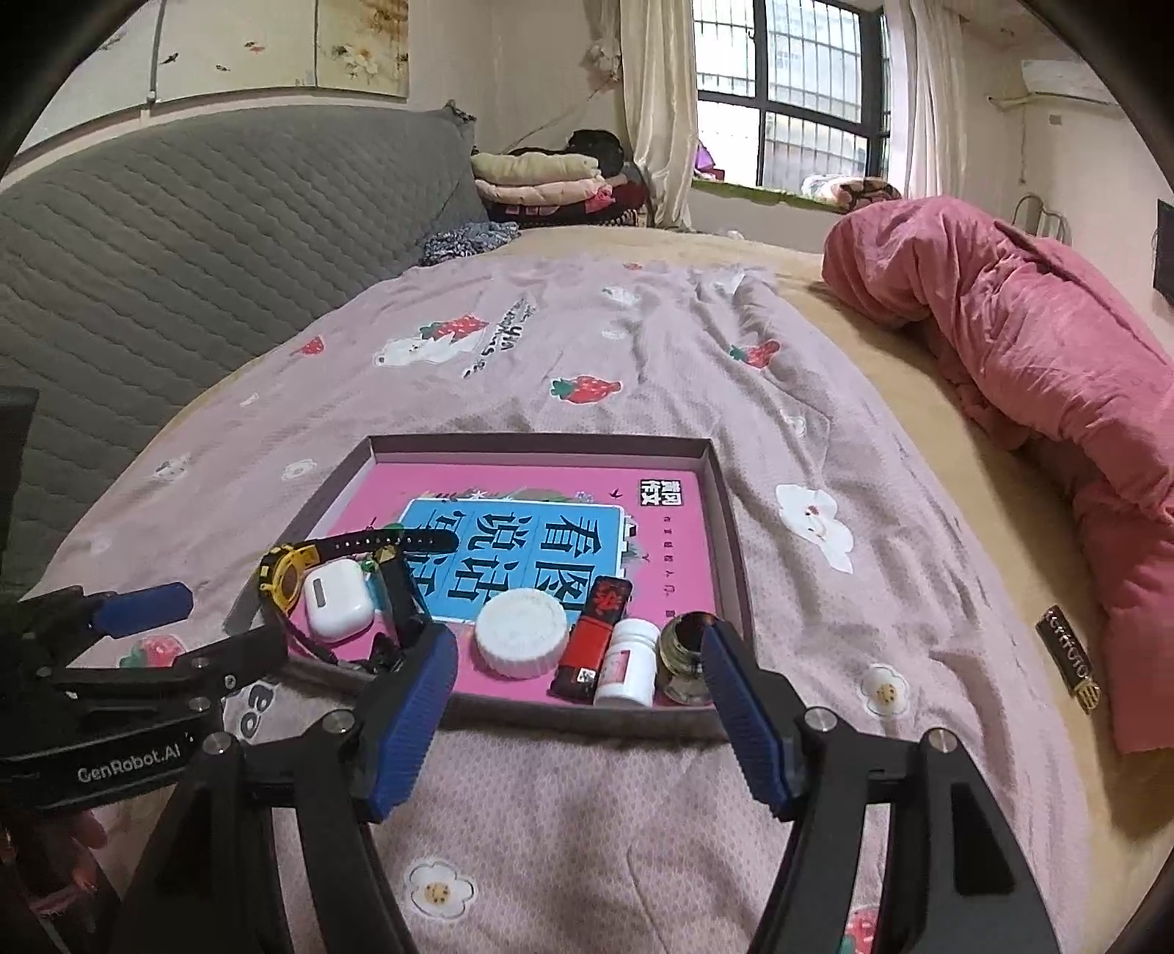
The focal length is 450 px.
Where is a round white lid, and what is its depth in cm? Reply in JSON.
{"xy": [519, 630], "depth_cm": 22.5}
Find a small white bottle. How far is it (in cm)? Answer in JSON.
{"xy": [629, 664], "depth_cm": 19.7}
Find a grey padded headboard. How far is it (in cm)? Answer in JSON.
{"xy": [263, 246], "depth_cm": 59.6}
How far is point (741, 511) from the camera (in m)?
0.320
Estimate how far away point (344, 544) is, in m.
0.279
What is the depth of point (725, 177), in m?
2.448
